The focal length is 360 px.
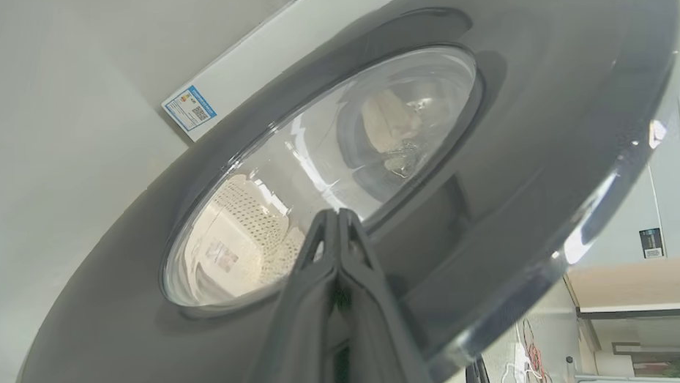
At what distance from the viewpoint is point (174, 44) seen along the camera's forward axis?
0.781 m

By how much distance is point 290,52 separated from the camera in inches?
20.10

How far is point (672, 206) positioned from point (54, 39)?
1.008 meters

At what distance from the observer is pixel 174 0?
0.807m

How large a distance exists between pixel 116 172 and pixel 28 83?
200 millimetres

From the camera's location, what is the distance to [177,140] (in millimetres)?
739

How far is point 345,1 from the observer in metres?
0.437

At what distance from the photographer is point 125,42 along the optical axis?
0.697 m

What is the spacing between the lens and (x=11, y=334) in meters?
0.485

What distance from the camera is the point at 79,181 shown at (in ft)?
1.932

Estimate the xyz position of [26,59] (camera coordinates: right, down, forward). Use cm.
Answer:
(-52.9, -22.1, 56.1)

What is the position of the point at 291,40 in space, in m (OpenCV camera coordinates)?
(-0.070, -0.216, 0.499)

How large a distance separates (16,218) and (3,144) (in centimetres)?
11.7

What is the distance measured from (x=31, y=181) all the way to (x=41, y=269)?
13.6 centimetres

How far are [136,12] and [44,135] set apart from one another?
1.120 feet

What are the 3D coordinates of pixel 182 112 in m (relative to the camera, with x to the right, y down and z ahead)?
(-0.313, -0.156, 0.694)

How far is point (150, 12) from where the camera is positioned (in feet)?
2.464
